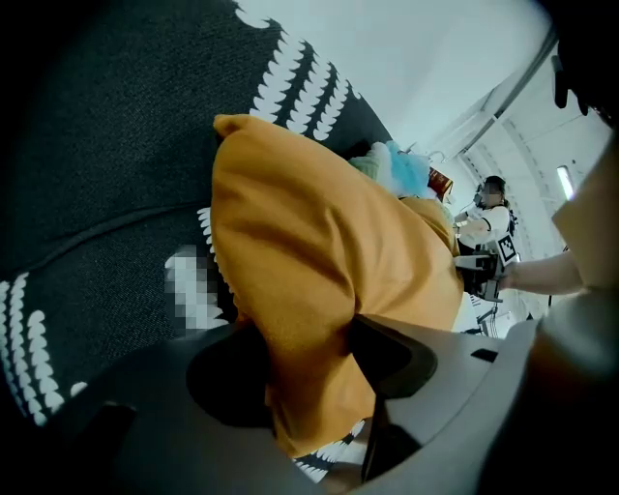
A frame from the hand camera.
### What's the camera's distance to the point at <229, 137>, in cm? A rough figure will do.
10cm

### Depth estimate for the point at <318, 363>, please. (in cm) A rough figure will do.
8cm

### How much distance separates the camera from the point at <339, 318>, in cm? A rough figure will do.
8cm

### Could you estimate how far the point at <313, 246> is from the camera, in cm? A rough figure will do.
9cm

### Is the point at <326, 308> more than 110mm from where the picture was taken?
No

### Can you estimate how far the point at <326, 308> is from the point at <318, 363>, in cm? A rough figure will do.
4cm

